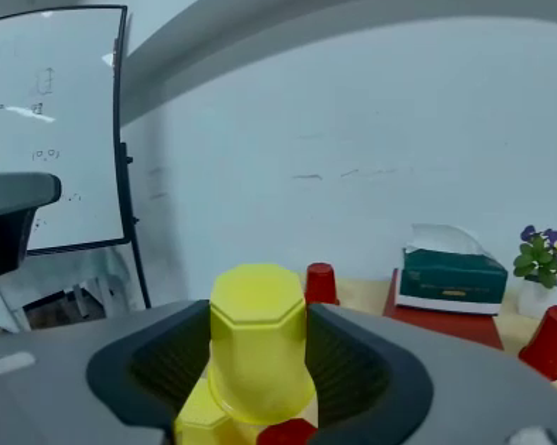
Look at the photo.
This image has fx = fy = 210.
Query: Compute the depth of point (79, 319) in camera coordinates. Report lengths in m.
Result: 1.247 m
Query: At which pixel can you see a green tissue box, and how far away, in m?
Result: (453, 279), 0.255 m
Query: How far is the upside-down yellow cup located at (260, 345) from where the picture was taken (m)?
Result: 0.093 m
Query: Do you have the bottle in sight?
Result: no
